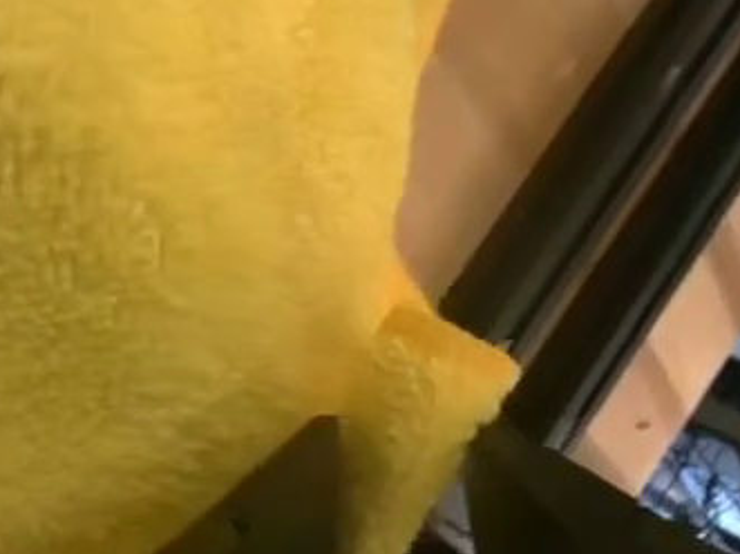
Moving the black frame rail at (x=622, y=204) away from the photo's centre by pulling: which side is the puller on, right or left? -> right
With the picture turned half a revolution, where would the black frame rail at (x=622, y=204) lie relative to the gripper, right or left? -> left
